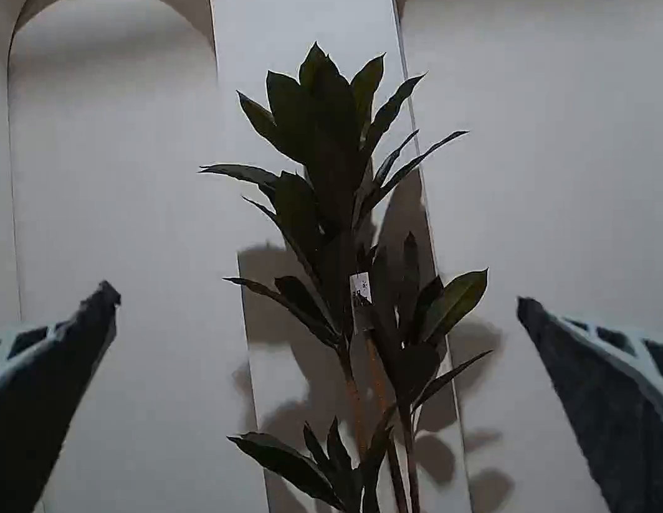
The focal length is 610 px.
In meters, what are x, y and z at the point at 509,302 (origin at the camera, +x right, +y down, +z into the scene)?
(0.478, 0.131, 1.654)

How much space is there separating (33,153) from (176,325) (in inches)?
28.54

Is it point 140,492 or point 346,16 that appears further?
point 140,492

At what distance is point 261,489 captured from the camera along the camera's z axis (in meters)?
1.764

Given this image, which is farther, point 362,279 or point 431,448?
point 431,448

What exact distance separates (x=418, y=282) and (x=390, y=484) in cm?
48.7

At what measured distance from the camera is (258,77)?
154.0 centimetres

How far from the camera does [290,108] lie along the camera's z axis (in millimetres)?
1198

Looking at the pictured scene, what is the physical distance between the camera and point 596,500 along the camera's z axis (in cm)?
163.6

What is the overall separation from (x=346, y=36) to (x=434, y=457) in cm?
106.5

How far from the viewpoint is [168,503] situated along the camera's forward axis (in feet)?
5.975

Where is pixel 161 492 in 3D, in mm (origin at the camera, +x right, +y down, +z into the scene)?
(-496, 696, 1824)

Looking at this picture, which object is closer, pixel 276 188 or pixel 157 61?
pixel 276 188

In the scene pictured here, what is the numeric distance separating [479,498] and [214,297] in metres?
0.912

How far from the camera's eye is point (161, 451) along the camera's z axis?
71.59 inches

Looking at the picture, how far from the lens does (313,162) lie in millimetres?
1213

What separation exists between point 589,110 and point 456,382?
0.824m

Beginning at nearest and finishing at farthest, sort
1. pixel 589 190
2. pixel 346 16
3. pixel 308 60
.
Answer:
pixel 308 60
pixel 346 16
pixel 589 190

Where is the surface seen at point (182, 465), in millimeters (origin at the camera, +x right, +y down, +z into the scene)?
(-429, 609, 1808)

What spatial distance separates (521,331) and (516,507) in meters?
0.475

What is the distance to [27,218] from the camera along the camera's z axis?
1.873m

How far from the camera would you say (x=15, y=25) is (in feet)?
6.082

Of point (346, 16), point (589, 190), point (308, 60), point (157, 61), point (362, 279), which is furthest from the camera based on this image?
point (157, 61)
